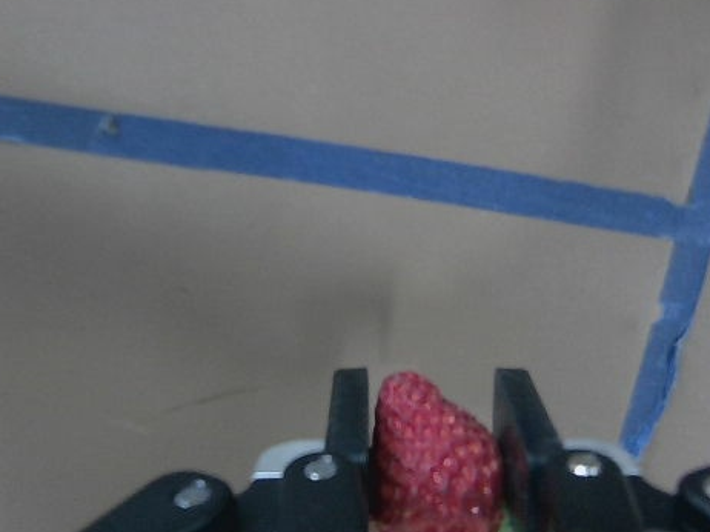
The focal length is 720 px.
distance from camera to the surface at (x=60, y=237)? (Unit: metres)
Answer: Depth: 0.167 metres.
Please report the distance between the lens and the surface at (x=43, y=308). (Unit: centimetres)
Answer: It's about 17.2 centimetres away.
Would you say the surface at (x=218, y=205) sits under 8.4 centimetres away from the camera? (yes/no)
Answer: no
